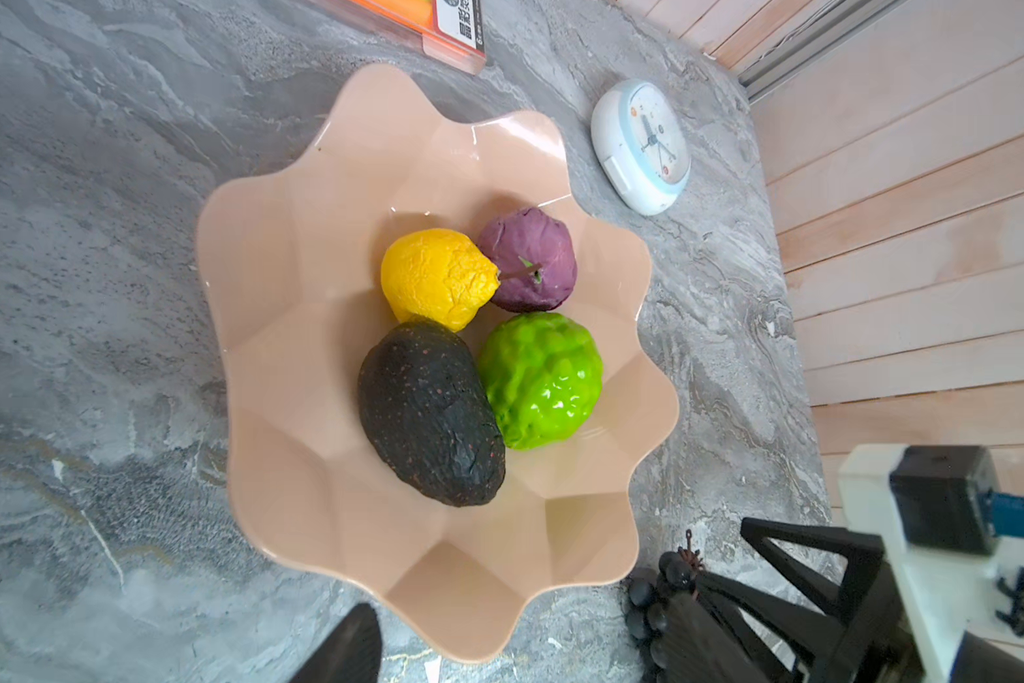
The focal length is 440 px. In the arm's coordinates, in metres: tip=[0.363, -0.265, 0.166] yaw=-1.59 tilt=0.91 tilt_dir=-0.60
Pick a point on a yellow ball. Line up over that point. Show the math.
Yellow ball: pixel (437, 277)
Where the gripper would land: (368, 566)
Gap right in the image ≈ 0.020 m
Gap up in the image ≈ 0.118 m
Image right, in the arm's axes = (cos(yaw), sin(yaw)) = (cos(-1.59), sin(-1.59)) = (-0.019, -1.000)
Image up, in the arm's axes = (-sin(yaw), cos(yaw)) = (1.000, -0.019)
Move = gap right × image right + gap up × image up = 0.020 × (-0.019, -1.000) + 0.118 × (1.000, -0.019) = (0.118, -0.022) m
Target = tip + move = (0.363, -0.265) + (0.118, -0.022) = (0.481, -0.287) m
Length of the move = √(0.118² + (-0.022)²) = 0.120 m
Lined up already (within 0.02 m)? 0.120 ≥ 0.02, so no
